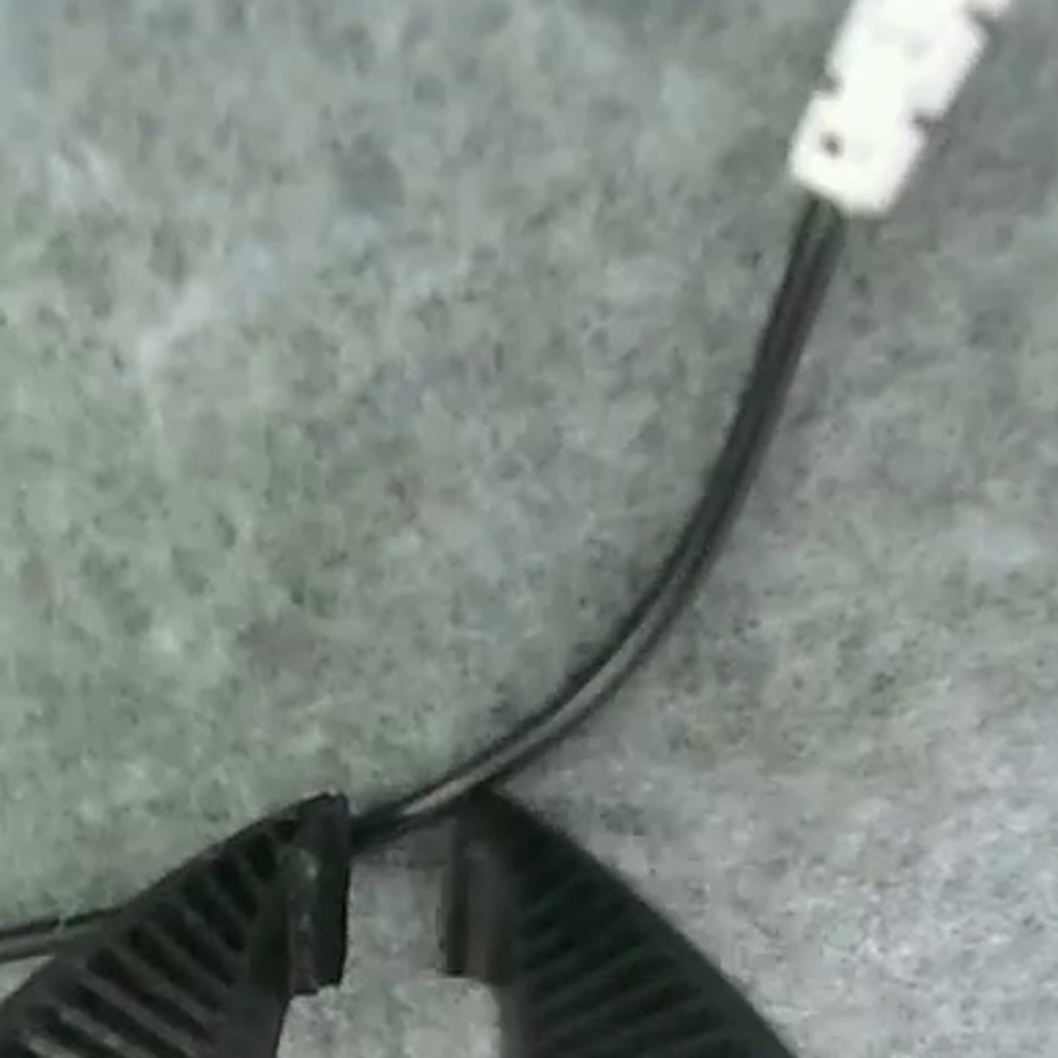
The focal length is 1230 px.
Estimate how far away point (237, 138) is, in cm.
9.7
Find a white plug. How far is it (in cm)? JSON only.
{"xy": [914, 31], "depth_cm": 9.4}
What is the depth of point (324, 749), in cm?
11.8
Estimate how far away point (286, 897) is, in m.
0.109
